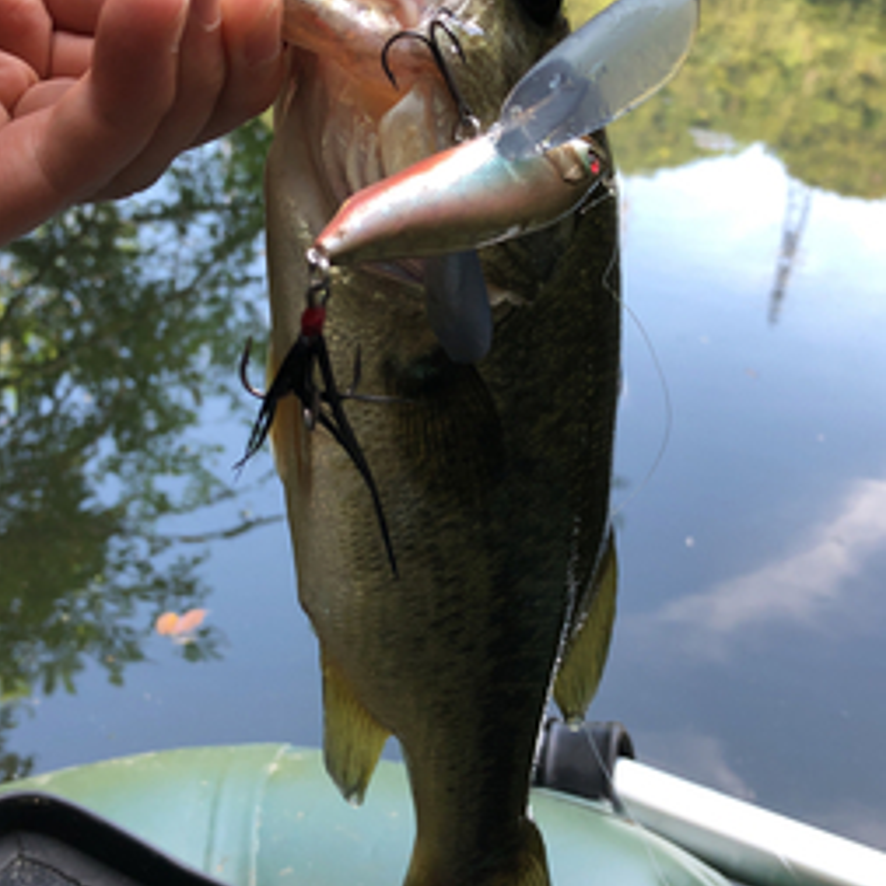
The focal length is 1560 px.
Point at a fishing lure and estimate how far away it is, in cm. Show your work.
Pixel: (523, 141)
Edges: (334, 264), (698, 8)
Size in the image = sqrt((698 - 334)^2 + (264 - 8)^2) = 445 px
Actual size: about 8.5 cm
Depth = focal length * actual size / size in the image = 1560 * 8.5 / 445 = 29.8 cm
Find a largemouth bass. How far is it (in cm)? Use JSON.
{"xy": [443, 386], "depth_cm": 36.8}
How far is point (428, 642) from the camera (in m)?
0.404
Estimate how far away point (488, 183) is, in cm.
29.5
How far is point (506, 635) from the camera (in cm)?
40.8
